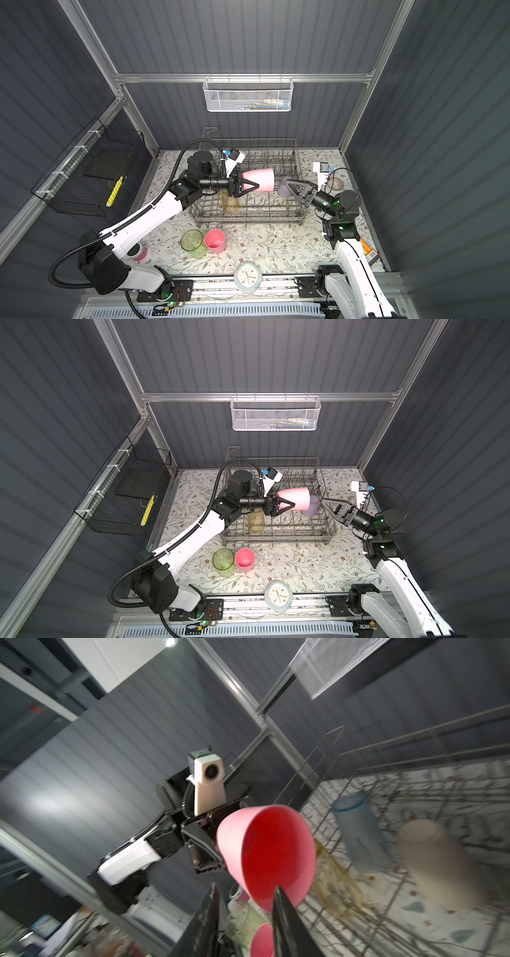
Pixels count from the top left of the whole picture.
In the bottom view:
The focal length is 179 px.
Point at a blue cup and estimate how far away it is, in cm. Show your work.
Position in the image: (358, 829)
Edge pixels: (345, 843), (378, 826)
Apparent span = √((378 - 345)² + (843 - 826)²) = 37 px
True span ≈ 7.4 cm
Distance = focal length × true span / apparent span = 179 × 7.4 / 37 = 35.8 cm
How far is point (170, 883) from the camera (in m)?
0.784
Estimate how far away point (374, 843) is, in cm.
34.8
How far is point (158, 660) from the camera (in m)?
0.784
